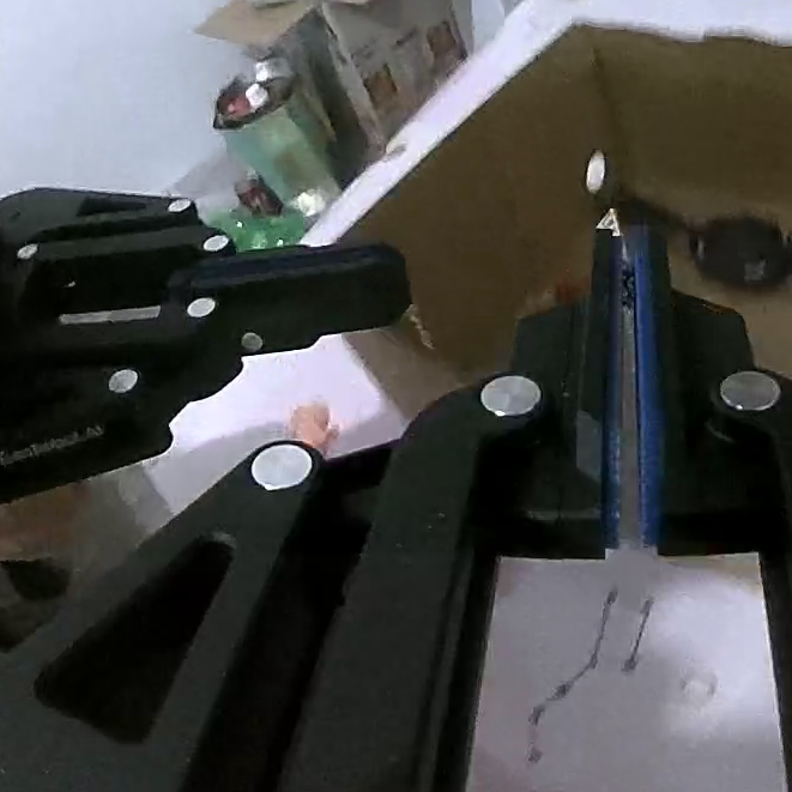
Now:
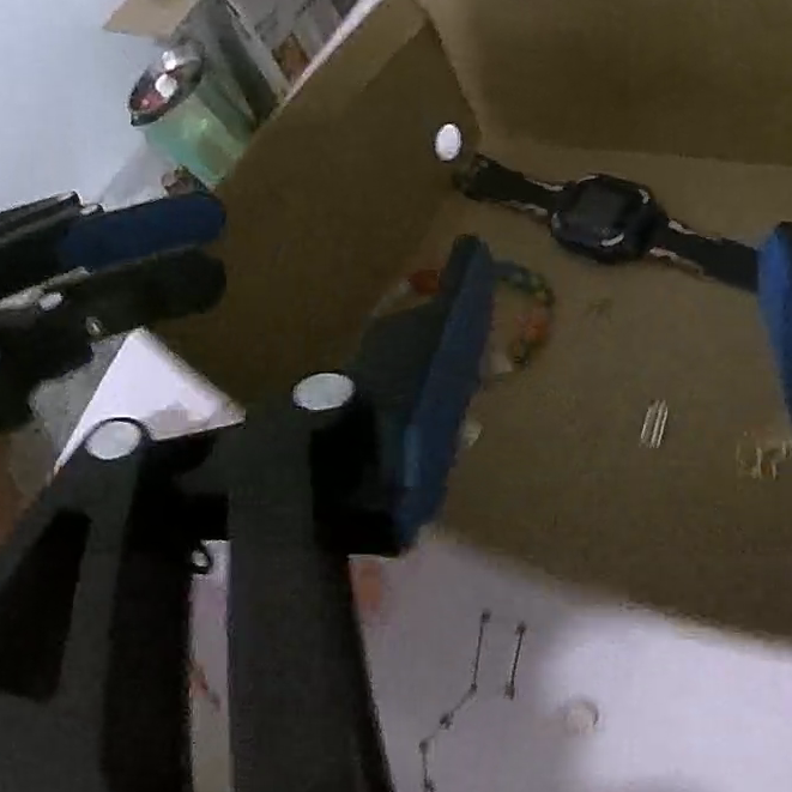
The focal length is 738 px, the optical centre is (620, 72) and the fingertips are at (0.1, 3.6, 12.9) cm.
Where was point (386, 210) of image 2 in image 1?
[532, 229]
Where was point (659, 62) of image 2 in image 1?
out of view
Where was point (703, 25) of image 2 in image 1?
out of view
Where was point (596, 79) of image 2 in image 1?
[745, 130]
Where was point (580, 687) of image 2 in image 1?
[702, 663]
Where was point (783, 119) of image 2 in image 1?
out of view
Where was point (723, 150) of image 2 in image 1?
out of view
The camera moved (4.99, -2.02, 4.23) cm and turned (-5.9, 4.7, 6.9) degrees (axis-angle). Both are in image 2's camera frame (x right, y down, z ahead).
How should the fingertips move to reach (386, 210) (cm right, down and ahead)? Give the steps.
Match in image 1: (532, 229)
Lens distortion: too large to triangulate
Estimated depth ≈ 36.4 cm
Right of the camera ≈ -12.1 cm
Down from the camera ≈ 7.2 cm
From the fingertips = (right, down, depth) − fingertips = (-12.1, 7.2, 36.4) − (0.1, 3.6, 12.9) = (-12.2, 3.6, 23.5) cm
If I closed now, would that point be between the fingertips? no
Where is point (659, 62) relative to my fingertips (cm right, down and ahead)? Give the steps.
Match in image 1: out of view, so can't triangulate
Estimated depth ≈ 33.2 cm
Right of the camera = (x − centre x) × depth / focal length = (659 − 620) × 33.2 / 738 = 1.8 cm
Down from the camera = (y − centre y) × depth / focal length = (62 − 72) × 33.2 / 738 = -0.4 cm
From the fingertips = (right, down, depth) − fingertips = (1.8, -0.4, 33.2) − (0.1, 3.6, 12.9) = (1.7, -4.0, 20.3) cm
If I closed now, would that point be between the fingertips? no
